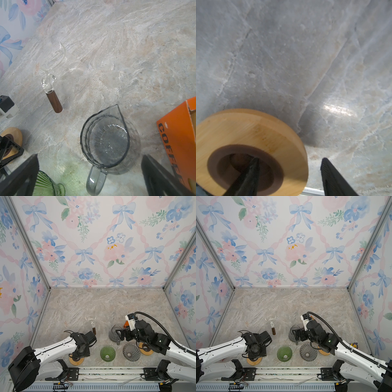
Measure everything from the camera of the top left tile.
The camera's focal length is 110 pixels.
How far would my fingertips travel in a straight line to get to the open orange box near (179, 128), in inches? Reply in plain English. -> Approximately 5.2 in.
